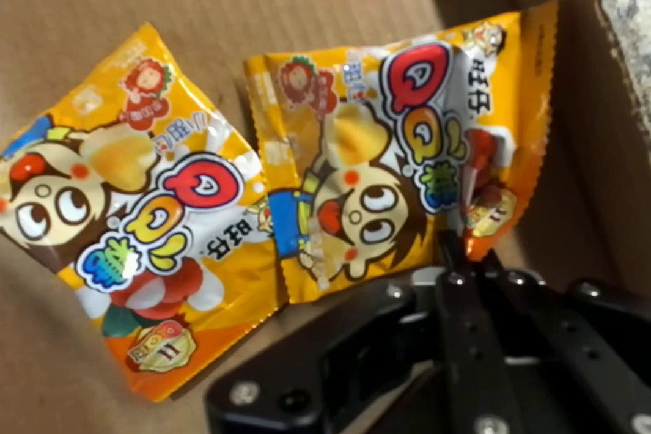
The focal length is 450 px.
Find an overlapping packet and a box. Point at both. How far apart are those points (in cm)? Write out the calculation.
Overlapping packet: pixel (401, 124), depth ≈ 16.1 cm
Box: pixel (61, 398), depth ≈ 18.0 cm
Offset in the image plane ≈ 17.2 cm
Depth offset = 18.0 − 16.1 = 1.9 cm
Total distance = √(offset in the image plane² + depth offset²) = √(17.2² + 1.9²) = 17.3 cm
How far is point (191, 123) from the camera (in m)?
0.162
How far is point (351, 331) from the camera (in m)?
0.104
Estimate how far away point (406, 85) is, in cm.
15.5
